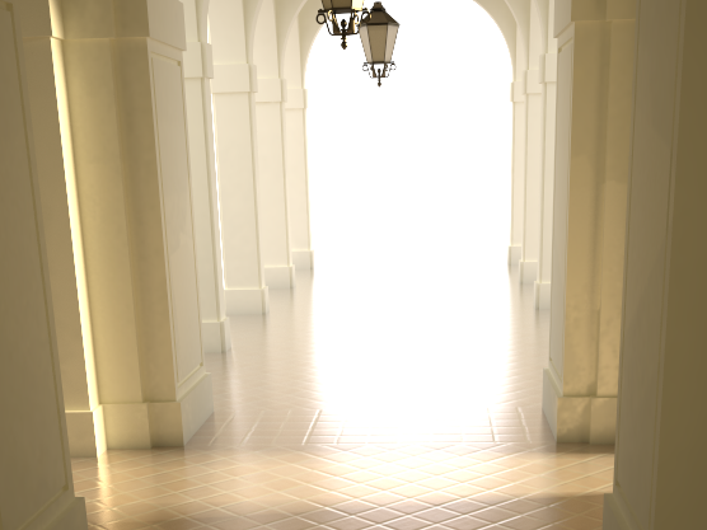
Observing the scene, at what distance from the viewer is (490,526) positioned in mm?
7856

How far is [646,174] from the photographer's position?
20.8ft

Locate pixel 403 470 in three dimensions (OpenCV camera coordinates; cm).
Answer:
(43, 173, 940)

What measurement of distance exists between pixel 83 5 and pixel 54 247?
1.99 meters

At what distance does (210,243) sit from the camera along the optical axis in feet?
51.2

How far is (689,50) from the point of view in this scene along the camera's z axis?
18.1 ft

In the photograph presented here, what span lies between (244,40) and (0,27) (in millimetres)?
12509

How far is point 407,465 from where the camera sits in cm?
956

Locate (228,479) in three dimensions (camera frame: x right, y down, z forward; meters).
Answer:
(-1.06, 1.78, 9.28)

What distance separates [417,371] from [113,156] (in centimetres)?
516

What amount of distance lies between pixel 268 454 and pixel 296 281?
47.5ft

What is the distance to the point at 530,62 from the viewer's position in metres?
22.6

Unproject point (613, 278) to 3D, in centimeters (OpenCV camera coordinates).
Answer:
(228, 13, 1000)

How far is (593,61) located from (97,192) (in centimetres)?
440

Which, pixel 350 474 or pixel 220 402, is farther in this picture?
pixel 220 402

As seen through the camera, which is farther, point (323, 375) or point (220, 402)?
point (323, 375)

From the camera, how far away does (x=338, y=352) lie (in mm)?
15422

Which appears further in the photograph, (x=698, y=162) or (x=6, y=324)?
(x=6, y=324)

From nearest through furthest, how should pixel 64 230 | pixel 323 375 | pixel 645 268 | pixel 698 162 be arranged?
1. pixel 698 162
2. pixel 645 268
3. pixel 64 230
4. pixel 323 375

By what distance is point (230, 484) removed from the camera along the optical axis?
9.12m

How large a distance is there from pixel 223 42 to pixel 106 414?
32.8ft

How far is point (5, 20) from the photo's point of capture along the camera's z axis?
6898 mm

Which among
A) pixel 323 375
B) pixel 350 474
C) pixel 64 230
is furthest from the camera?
pixel 323 375
